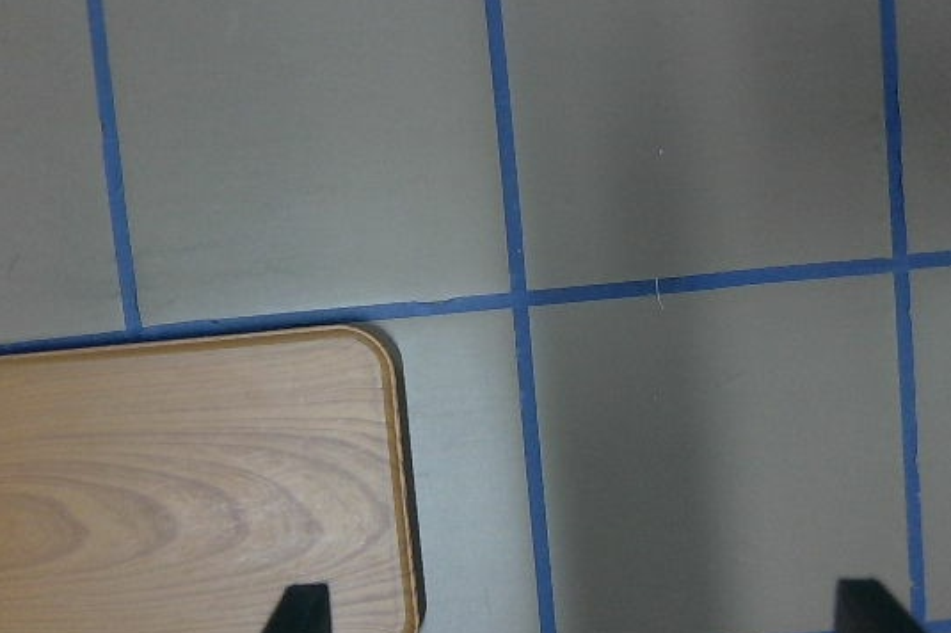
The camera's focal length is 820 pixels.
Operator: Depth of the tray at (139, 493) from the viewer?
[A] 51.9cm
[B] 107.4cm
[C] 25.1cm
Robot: [A]
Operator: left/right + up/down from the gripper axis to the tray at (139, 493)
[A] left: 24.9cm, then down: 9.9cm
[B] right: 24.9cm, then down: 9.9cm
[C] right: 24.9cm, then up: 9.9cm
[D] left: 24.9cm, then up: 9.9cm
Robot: [A]
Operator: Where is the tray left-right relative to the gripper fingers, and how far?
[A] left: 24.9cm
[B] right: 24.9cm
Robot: [A]
